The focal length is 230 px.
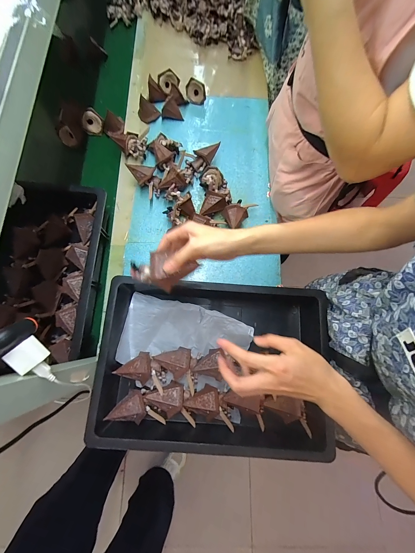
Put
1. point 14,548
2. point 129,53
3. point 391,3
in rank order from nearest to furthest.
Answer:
1. point 391,3
2. point 14,548
3. point 129,53

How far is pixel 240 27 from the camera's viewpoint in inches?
28.50

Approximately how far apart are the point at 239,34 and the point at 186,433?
110.8 cm

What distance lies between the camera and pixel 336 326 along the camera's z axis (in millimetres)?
419

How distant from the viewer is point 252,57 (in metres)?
0.726

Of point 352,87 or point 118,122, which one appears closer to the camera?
point 352,87

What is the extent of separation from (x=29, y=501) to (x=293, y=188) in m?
1.717

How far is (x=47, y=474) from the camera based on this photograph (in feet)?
3.862

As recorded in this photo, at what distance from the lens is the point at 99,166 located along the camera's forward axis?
2.201 ft

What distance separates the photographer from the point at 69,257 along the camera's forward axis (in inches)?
21.49

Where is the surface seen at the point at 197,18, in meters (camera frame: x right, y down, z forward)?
(-0.033, -0.812, 0.729)

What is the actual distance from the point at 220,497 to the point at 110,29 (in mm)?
2003

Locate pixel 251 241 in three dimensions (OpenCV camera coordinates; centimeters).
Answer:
(6.3, -5.0, 33.2)

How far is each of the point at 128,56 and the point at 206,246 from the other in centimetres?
89.5

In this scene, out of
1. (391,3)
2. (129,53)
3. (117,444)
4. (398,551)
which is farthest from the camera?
(398,551)

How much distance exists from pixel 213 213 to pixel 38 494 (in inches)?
60.84

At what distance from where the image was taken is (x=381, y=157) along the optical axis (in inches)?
11.32

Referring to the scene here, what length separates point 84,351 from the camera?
538 millimetres

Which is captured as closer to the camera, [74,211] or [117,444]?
[117,444]

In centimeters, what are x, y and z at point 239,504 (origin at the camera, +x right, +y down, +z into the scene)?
(16.0, 114.8, 116.8)

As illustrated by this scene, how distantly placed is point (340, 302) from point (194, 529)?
49.53 inches

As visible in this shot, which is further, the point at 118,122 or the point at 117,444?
the point at 118,122

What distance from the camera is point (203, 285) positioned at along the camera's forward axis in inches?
19.19
